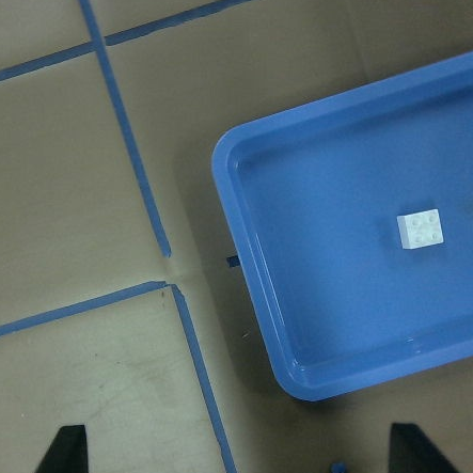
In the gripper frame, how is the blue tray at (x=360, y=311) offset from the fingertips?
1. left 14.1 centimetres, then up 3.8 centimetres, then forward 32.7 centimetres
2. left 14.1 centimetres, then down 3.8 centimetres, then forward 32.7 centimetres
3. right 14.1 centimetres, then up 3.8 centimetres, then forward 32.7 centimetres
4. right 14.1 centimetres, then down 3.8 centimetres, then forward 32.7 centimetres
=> 4
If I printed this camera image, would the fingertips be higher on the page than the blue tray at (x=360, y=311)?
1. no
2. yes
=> 1
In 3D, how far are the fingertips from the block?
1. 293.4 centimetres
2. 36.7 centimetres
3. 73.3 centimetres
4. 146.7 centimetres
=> 2
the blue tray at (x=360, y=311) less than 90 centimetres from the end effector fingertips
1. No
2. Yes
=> 2
